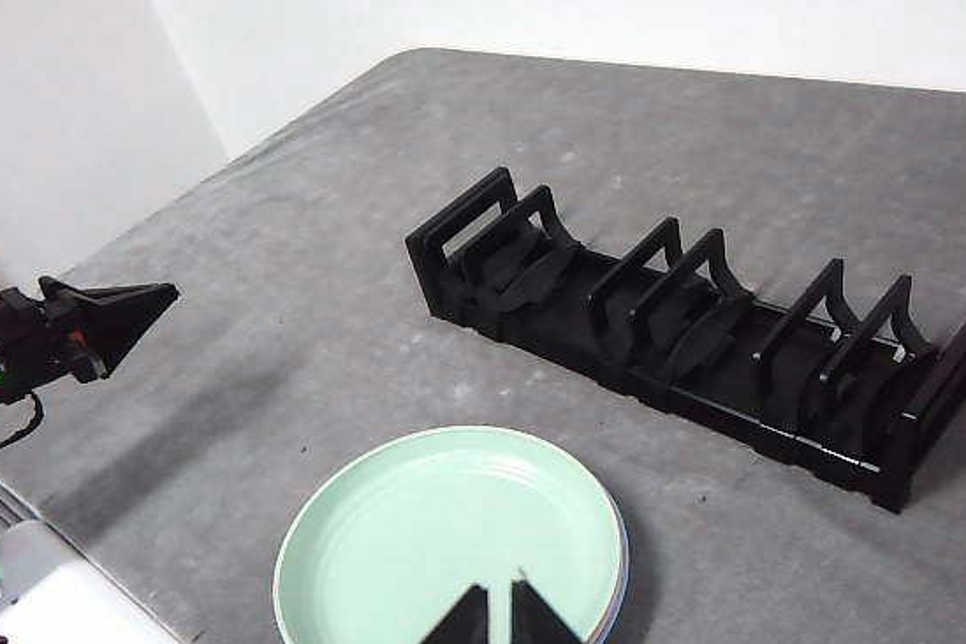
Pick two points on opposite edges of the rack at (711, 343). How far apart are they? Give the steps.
Real span ≈ 40.6 cm
Edge pixels: (415, 273), (965, 404)
Span in pixels = √((965 − 415)² + (404 − 273)²) = 565 px
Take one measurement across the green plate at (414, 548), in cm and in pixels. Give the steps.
Real span ≈ 21.1 cm
Edge pixels: (279, 553), (627, 589)
Span in pixels = √((627 − 279)² + (589 − 553)²) = 350 px
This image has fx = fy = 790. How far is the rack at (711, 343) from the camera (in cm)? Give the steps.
Depth = focal length × real span / span in pixels = 790 × 40.6 / 565 = 56.8 cm
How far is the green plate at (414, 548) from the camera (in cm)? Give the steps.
Depth = focal length × real span / span in pixels = 790 × 21.1 / 350 = 47.6 cm
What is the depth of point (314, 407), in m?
0.640
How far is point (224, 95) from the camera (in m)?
1.581
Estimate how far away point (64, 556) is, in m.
0.585
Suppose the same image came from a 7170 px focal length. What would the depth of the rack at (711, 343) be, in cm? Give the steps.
Depth = focal length × real span / span in pixels = 7170 × 40.6 / 565 = 515.2 cm
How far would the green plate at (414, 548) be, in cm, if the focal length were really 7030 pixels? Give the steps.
Depth = focal length × real span / span in pixels = 7030 × 21.1 / 350 = 423.8 cm
